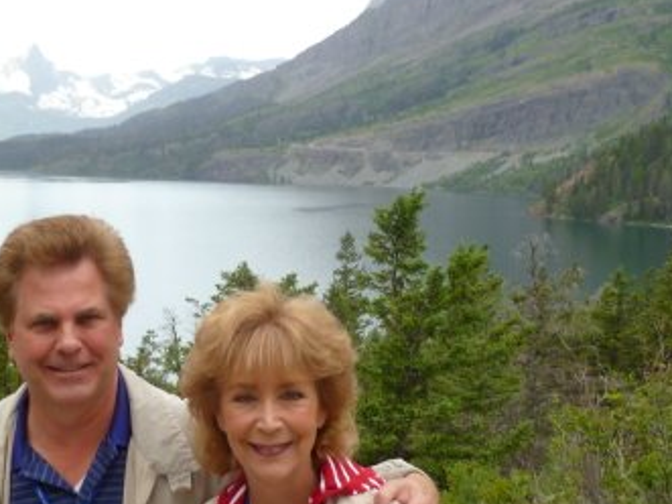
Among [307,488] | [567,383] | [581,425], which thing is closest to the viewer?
[307,488]

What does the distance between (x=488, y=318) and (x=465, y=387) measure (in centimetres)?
175

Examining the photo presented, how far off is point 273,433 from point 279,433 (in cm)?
1

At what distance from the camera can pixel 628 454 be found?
9108mm

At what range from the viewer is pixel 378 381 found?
2126 centimetres

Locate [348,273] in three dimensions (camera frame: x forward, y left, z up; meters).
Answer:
(27.75, -0.26, -0.56)

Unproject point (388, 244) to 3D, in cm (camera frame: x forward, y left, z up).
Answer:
(2362, -110, 15)

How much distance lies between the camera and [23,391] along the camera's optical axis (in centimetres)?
277

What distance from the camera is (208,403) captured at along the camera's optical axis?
2.59m

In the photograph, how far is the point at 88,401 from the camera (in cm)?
256

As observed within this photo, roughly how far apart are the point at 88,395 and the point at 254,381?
1.35 ft

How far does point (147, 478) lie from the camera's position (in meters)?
2.61

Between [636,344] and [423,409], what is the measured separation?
13.3m

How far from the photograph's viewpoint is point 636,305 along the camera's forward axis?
3492cm

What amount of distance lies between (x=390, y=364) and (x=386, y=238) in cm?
366

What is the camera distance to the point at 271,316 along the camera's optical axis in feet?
8.30

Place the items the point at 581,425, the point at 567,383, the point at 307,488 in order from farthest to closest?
the point at 567,383
the point at 581,425
the point at 307,488

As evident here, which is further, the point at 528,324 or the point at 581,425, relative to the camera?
the point at 528,324

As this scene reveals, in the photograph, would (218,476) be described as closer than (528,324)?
Yes

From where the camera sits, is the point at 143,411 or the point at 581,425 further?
the point at 581,425

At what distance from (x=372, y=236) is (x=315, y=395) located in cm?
2045

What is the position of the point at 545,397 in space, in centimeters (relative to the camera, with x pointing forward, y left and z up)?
(3212, -594, -420)

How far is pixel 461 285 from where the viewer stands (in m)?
21.6
